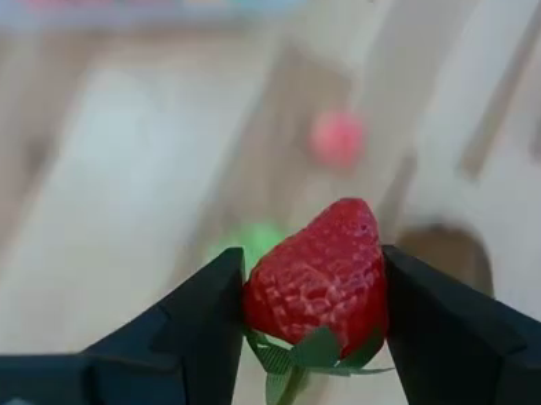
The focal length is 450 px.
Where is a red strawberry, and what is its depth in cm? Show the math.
Location: (315, 283)
Opposite edges: (288, 239), (364, 340)
Size in pixels = √((364 − 288)² + (340 − 239)²) = 126 px
Real size ≈ 2.6 cm
Distance = focal length × real size ÷ size in pixels = 450 × 2.6 ÷ 126 = 9.3 cm
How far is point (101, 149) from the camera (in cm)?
25.0
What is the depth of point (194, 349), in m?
0.062
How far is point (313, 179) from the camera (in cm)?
25.3
